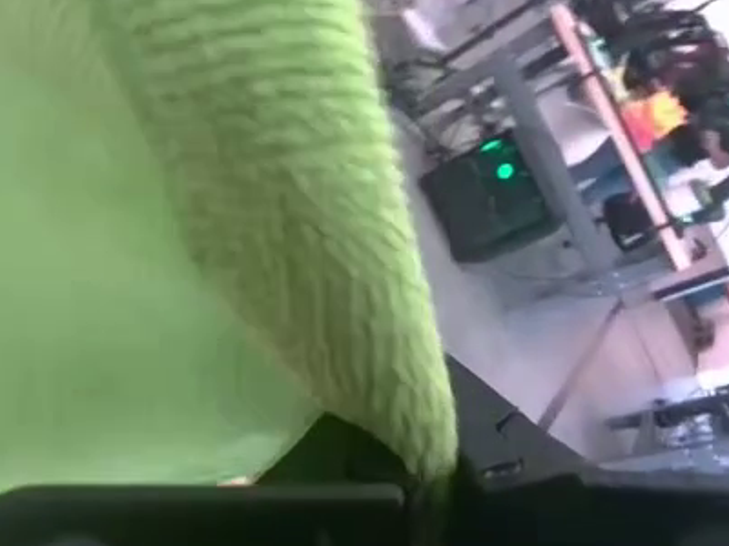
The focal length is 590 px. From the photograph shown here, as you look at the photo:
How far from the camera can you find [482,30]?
3350mm

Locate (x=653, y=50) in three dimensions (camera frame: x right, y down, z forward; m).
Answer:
(1.482, -1.150, 3.075)

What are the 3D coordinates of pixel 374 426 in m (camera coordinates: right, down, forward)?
(0.001, 0.019, 0.072)

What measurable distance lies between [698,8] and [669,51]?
1.017ft

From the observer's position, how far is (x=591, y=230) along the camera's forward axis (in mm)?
2656

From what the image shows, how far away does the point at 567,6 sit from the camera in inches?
120.27

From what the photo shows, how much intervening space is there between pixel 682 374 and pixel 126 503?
6.034 m

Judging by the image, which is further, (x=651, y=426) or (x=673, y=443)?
(x=651, y=426)

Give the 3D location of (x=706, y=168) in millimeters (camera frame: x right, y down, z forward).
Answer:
(1628, -502, 2878)

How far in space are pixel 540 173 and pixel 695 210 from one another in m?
0.693

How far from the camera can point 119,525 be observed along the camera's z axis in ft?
0.114

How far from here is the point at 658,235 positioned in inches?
100.24

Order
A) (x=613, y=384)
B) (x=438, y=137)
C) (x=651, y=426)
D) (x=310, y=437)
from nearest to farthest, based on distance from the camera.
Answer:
(x=310, y=437), (x=438, y=137), (x=651, y=426), (x=613, y=384)

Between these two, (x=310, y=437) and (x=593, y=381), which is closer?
(x=310, y=437)

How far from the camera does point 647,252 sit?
2663 mm

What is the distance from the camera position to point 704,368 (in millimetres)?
4956

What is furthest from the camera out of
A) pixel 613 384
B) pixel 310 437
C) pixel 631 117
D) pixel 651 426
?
pixel 613 384

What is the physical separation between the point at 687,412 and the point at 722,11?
216.6cm

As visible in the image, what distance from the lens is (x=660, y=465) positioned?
2933 mm

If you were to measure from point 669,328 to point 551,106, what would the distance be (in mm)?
3401

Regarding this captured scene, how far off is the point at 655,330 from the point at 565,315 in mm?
2107

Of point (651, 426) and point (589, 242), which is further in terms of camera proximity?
point (651, 426)

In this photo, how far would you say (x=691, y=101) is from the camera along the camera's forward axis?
2.997 m
